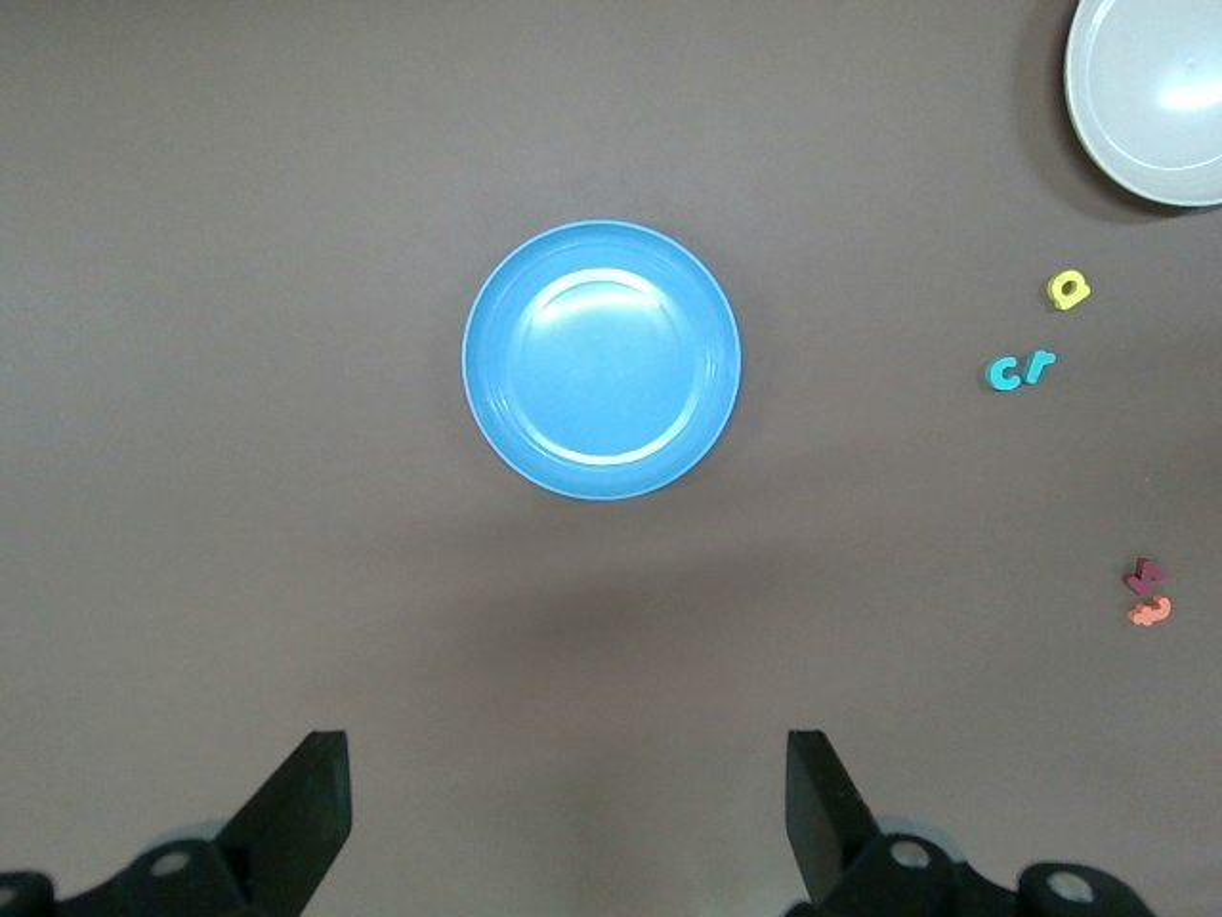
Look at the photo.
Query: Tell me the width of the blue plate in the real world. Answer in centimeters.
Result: Around 19.6 cm
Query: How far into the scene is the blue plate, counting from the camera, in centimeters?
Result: Around 54.3 cm
